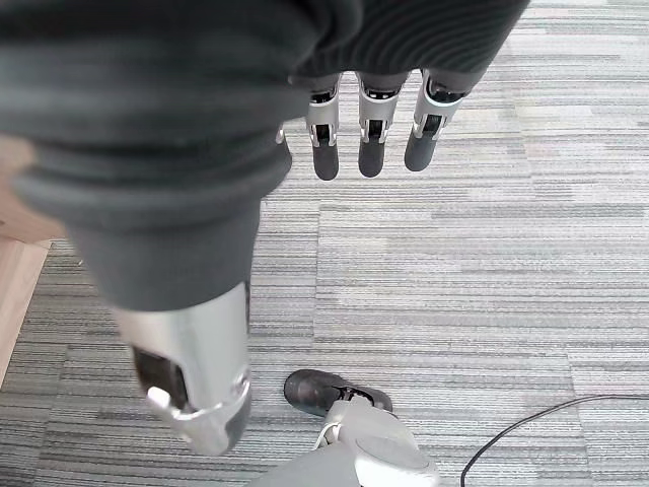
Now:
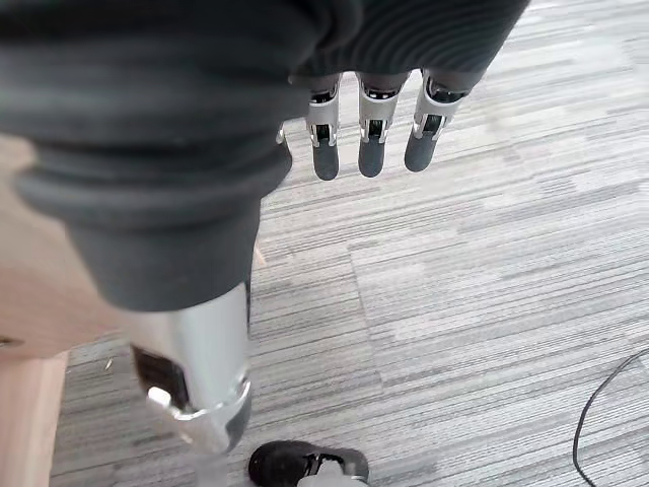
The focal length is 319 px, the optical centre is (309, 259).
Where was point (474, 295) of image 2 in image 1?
[426, 280]
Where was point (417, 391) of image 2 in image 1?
[343, 353]
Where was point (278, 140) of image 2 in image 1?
on the gripper
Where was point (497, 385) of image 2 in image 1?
[420, 367]
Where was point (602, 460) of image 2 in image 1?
[498, 463]
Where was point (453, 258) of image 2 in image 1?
[419, 240]
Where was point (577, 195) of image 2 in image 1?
[570, 205]
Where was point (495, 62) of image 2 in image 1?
[537, 45]
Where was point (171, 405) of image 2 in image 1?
on the gripper
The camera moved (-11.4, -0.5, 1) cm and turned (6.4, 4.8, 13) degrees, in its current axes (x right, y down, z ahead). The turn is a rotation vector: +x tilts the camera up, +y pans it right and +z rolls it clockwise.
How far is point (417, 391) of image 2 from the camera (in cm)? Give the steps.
Same point in image 1: (343, 353)
Lens distortion: small
With the camera's turn undone = (343, 353) rotated by (-6.4, -4.8, -13) degrees = (342, 384)
Disparity in x = 342 − 417 = -75 px
Pixels from centre = 342 − 309 = 33 px
Depth = (focal length × move right − pixels from centre × move ahead) / disparity = (319 × (-11.4) − 33 × 1) / (-75) = (-3636.6 − 33) / (-75) = -3669.6 / (-75) = 48.9 cm
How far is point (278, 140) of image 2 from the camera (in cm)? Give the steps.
Same point in image 1: it moves with the camera, so can't triangulate
Depth by eye ≈ 6.3 cm
